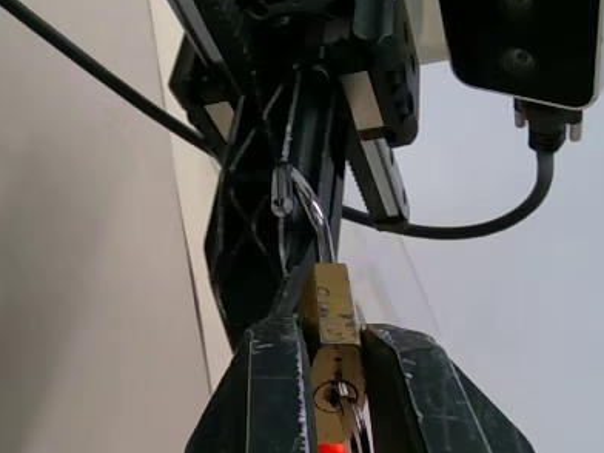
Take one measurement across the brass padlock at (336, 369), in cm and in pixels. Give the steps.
Actual span ≈ 3.1 cm
Endpoints: (321, 263), (347, 440)
Span in the image = sqrt((347 - 321)^2 + (440 - 263)^2) = 179 px
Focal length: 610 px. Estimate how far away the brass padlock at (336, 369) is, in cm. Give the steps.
Distance from the camera = focal length * actual span / span in the image = 610 * 3.1 / 179 = 10.6 cm
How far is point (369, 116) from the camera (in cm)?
14.7
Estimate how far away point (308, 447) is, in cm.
6.5
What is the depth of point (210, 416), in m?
0.07
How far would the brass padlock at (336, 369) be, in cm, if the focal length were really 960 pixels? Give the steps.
Distance from the camera = focal length * actual span / span in the image = 960 * 3.1 / 179 = 16.6 cm
